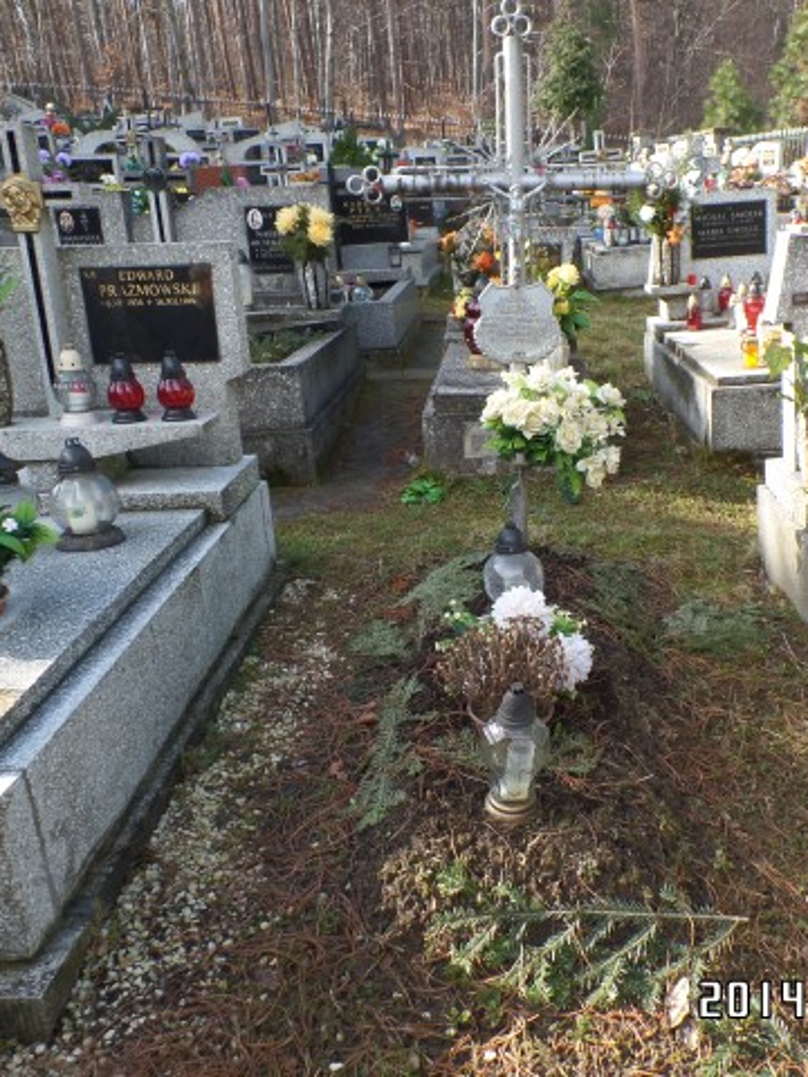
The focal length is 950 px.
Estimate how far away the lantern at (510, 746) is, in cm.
208.5
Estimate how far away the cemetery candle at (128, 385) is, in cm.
323.6
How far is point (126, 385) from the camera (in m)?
3.171
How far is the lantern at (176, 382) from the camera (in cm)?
323.6
